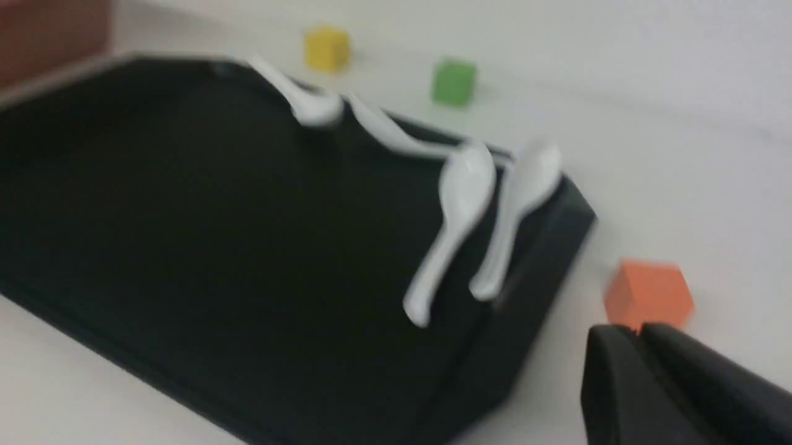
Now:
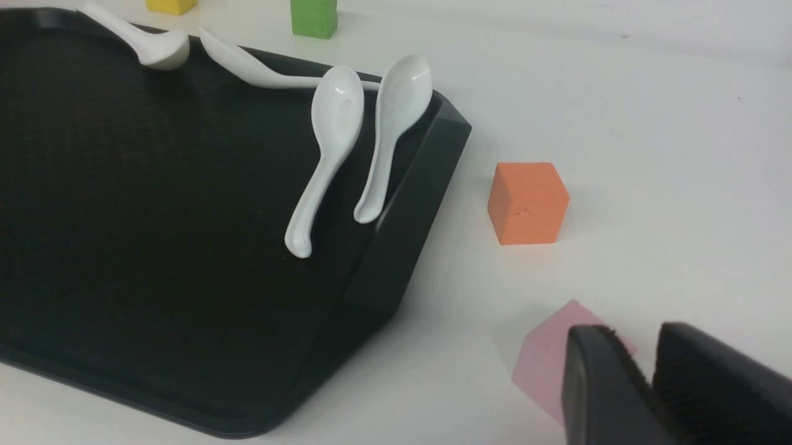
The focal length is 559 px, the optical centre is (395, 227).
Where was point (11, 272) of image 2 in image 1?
[171, 299]
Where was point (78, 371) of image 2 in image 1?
[218, 401]
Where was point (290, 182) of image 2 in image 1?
[414, 248]
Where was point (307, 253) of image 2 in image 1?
[425, 323]
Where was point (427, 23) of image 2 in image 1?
[559, 100]
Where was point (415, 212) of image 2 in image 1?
[532, 297]
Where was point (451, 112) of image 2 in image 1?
[578, 198]
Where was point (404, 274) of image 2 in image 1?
[516, 360]
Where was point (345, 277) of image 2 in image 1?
[457, 352]
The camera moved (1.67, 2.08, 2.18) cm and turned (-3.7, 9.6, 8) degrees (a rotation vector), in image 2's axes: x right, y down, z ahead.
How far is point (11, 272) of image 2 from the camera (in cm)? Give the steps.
Same point in image 1: (171, 299)
Lens distortion: small
With the camera's turn undone = (171, 299) rotated by (3.7, -9.6, -8) degrees = (67, 307)
Disparity in x = 67 − 11 = 56 px
Pixels from centre = 67 − 395 = -328 px
Depth = (focal length × move right − pixels from centre × move ahead) / disparity = (559 × 1.67 − (-328) × 2.18) / 56 = (933.53 − (-715.04)) / 56 = 1648.57 / 56 = 29.4 cm
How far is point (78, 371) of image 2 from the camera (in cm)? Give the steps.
Same point in image 1: (218, 401)
Lens distortion: small
With the camera's turn undone = (218, 401) rotated by (3.7, -9.6, -8) degrees = (139, 403)
Disparity in x = 139 − 78 = 61 px
Pixels from centre = 139 − 395 = -256 px
Depth = (focal length × move right − pixels from centre × move ahead) / disparity = (559 × 1.67 − (-256) × 2.18) / 61 = (933.53 − (-558.08)) / 61 = 1491.61 / 61 = 24.5 cm
